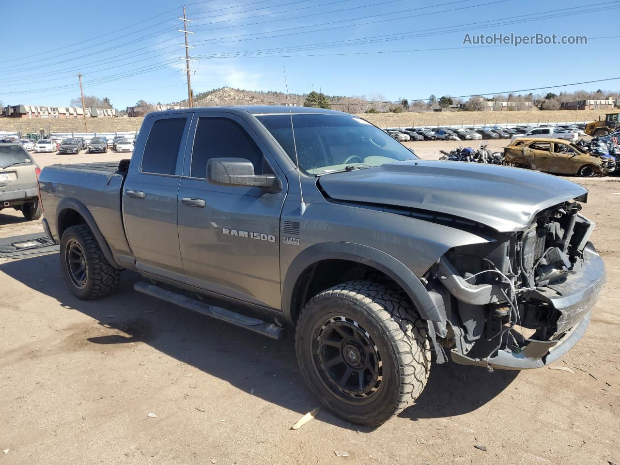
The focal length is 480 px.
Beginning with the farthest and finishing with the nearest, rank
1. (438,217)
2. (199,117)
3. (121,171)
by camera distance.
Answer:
(121,171) → (199,117) → (438,217)

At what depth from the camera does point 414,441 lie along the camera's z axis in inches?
116

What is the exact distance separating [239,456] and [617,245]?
7241 millimetres

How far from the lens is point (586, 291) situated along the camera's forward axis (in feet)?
9.73

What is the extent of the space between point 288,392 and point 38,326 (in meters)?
2.97

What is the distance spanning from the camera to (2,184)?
32.8ft

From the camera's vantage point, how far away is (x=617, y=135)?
23953 millimetres

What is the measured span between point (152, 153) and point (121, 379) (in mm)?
2052

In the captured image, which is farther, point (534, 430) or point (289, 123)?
point (289, 123)

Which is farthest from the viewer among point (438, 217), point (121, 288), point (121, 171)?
point (121, 288)

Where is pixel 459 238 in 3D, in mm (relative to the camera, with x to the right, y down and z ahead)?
(823, 31, 2629)

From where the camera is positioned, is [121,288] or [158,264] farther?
[121,288]

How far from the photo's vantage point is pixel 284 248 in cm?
332

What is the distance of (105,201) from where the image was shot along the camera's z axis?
489 centimetres

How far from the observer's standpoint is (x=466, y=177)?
316 cm

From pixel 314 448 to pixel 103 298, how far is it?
3.71 m

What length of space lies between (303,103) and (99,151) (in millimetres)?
46916

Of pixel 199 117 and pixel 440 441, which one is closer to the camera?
pixel 440 441

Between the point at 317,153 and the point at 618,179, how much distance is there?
17.9 metres

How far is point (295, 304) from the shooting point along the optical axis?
3488 millimetres

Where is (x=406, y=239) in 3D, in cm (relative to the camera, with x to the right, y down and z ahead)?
(55, 4, 274)

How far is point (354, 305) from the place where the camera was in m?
2.90

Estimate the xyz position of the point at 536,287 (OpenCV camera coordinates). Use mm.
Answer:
(1418, 344, 3000)
